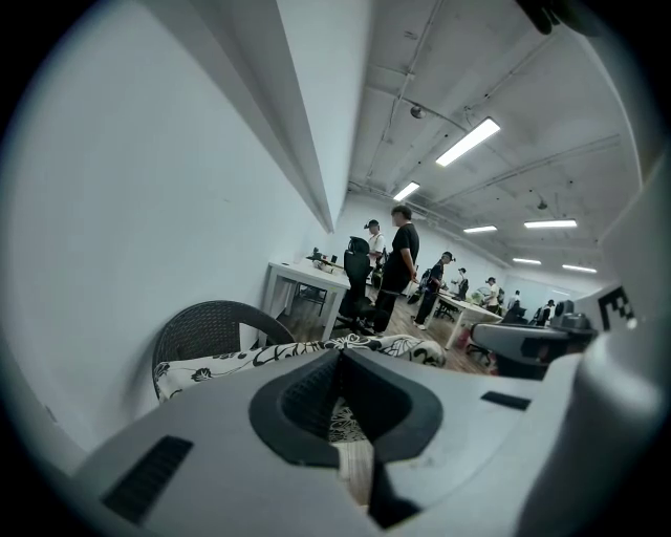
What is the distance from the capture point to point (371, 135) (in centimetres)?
253.4

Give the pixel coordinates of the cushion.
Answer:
(241, 363)

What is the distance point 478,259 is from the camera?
4.752 m

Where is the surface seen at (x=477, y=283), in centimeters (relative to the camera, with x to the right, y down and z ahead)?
(519.5, 51.6, 478.9)

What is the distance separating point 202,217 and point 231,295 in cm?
42.4

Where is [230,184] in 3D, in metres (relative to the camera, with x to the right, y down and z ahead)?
(-0.400, -0.319, 0.481)

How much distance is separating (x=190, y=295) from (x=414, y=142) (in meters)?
3.820

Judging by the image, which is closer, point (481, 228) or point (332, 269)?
point (332, 269)

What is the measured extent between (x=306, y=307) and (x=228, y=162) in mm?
2158

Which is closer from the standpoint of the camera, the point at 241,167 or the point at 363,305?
the point at 241,167

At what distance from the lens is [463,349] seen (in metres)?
2.288

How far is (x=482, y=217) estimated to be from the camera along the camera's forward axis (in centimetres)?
408.8

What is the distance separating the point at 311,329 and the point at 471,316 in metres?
2.508

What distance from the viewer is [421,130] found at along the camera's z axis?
2061 millimetres

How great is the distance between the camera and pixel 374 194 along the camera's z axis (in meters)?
4.942

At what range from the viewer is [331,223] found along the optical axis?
3.559 metres

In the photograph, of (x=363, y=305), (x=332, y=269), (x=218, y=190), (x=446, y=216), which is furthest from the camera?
(x=446, y=216)

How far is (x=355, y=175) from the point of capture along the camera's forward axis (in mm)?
4246
